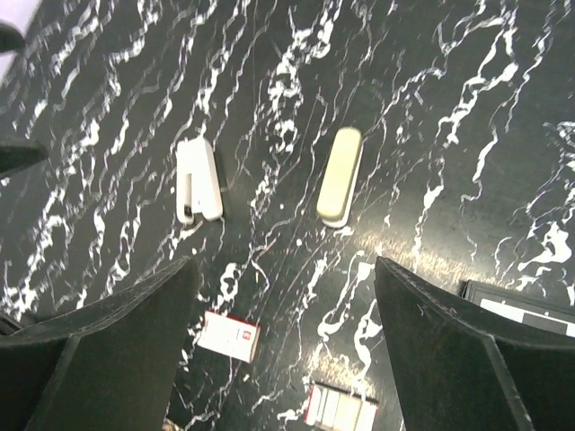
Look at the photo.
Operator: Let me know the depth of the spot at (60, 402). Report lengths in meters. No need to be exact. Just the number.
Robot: 0.06
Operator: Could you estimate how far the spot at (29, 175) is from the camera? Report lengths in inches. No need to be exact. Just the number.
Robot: 21
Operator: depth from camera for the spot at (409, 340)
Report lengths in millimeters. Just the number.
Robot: 106
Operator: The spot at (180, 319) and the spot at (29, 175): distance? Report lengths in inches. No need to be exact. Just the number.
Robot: 22
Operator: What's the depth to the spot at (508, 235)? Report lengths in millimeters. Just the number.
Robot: 356
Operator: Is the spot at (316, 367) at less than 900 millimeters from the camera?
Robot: yes
